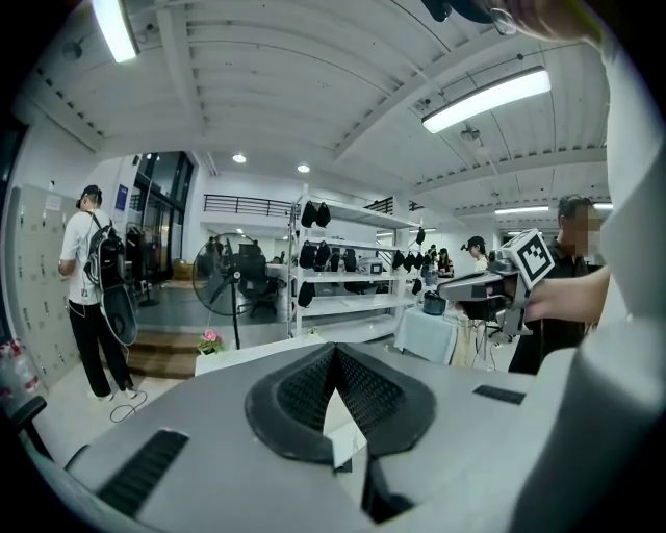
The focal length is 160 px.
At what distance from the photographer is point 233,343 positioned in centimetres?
164.5

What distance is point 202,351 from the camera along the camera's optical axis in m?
0.53

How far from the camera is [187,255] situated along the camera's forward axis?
4.19m

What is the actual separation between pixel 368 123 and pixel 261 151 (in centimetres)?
147.5

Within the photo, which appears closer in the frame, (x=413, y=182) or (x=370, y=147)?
(x=370, y=147)

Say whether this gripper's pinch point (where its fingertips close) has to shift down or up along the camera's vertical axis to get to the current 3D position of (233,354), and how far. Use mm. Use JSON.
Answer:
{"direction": "down", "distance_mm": 385}

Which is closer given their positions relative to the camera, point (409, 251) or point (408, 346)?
point (408, 346)

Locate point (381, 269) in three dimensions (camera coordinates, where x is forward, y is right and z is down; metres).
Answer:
(2.321, 0.720, 0.045)

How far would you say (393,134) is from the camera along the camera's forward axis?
1.69 meters

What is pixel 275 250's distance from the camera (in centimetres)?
581.1

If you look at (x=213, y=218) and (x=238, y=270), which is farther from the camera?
(x=213, y=218)

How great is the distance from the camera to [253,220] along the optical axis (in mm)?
5749

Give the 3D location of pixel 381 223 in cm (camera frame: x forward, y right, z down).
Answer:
(249.1, 78.6, -71.1)

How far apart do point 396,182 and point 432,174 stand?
0.73 metres

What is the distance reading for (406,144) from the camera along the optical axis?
184.0 centimetres

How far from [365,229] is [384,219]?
304.1cm

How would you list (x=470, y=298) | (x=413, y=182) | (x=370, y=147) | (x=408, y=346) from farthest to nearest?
(x=413, y=182)
(x=370, y=147)
(x=408, y=346)
(x=470, y=298)

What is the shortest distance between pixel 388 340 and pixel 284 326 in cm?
161.2

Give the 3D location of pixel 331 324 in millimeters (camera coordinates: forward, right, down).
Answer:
(2476, -40, 953)

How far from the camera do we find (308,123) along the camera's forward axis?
5.137 ft

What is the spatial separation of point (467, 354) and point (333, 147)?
3330mm

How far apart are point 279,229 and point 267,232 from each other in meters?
0.49

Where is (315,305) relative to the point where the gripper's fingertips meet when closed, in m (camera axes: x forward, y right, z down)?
(1.749, -0.226, 0.424)

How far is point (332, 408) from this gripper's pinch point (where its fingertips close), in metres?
0.52

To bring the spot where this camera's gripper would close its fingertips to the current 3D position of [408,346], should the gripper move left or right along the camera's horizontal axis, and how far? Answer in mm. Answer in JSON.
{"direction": "right", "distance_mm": 903}

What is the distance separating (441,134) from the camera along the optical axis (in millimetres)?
1481

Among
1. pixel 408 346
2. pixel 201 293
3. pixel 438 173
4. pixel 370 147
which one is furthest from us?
pixel 438 173
